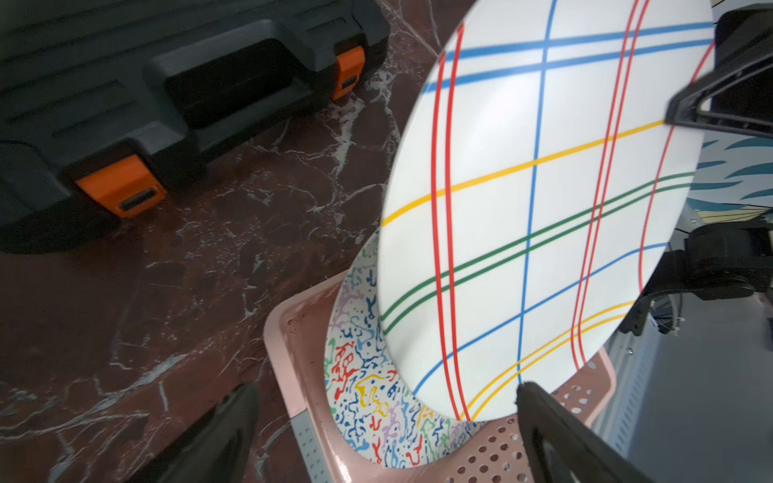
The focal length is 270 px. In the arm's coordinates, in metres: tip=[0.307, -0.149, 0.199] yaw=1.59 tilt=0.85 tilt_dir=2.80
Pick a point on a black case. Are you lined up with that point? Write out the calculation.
Black case: pixel (157, 79)
Going straight down, the gripper lands at: (328, 363)
Error right in the image ≈ -0.137 m
Error up in the image ≈ 0.187 m
Image right, in the arm's axes = (cos(yaw), sin(yaw)) = (cos(1.59), sin(1.59)) = (-0.019, 1.000)
Image up, in the arm's axes = (-sin(yaw), cos(yaw)) = (-1.000, -0.019)
Move = error right · image right + error up · image up = -0.137 · (-0.019, 1.000) + 0.187 · (-1.000, -0.019) = (-0.184, -0.141) m
Target = tip + move = (0.307, -0.149) + (-0.184, -0.141) = (0.123, -0.290) m
Distance to move = √((-0.184)² + (-0.141)²) = 0.232 m
Lined up (within 0.02 m)? 0.232 ≥ 0.02, so no
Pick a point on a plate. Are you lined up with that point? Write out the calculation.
Plate: pixel (395, 431)
Going straight down, the gripper lands at: (328, 363)
Error right in the image ≈ 0.074 m
Error up in the image ≈ -0.060 m
Image right, in the arm's axes = (cos(yaw), sin(yaw)) = (cos(1.59), sin(1.59)) = (-0.019, 1.000)
Image up, in the arm's axes = (-sin(yaw), cos(yaw)) = (-1.000, -0.019)
Move = error right · image right + error up · image up = 0.074 · (-0.019, 1.000) + (-0.060) · (-1.000, -0.019) = (0.059, 0.075) m
Target = tip + move = (0.307, -0.149) + (0.059, 0.075) = (0.366, -0.074) m
Distance to move = √(0.059² + 0.075²) = 0.095 m
Lined up (within 0.02 m)? 0.095 ≥ 0.02, so no
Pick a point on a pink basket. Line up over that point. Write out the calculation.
Pink basket: pixel (489, 458)
Going straight down, the gripper lands at: (328, 363)
Error right in the image ≈ 0.157 m
Error up in the image ≈ -0.084 m
Image right, in the arm's axes = (cos(yaw), sin(yaw)) = (cos(1.59), sin(1.59)) = (-0.019, 1.000)
Image up, in the arm's axes = (-sin(yaw), cos(yaw)) = (-1.000, -0.019)
Move = error right · image right + error up · image up = 0.157 · (-0.019, 1.000) + (-0.084) · (-1.000, -0.019) = (0.081, 0.159) m
Target = tip + move = (0.307, -0.149) + (0.081, 0.159) = (0.388, 0.010) m
Distance to move = √(0.081² + 0.159²) = 0.178 m
Lined up before moving (within 0.02 m)? 0.178 ≥ 0.02, so no
